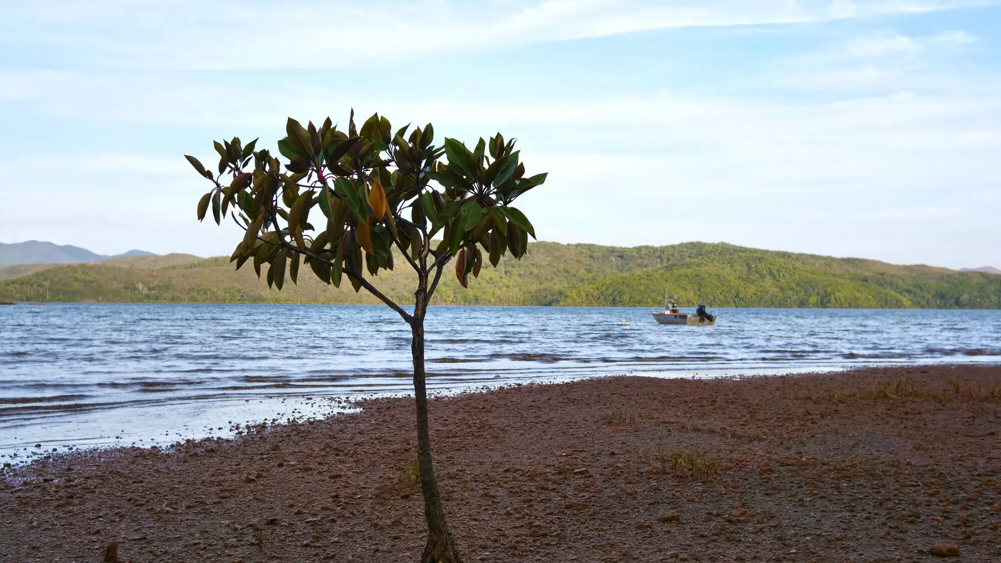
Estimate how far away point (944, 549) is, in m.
4.773
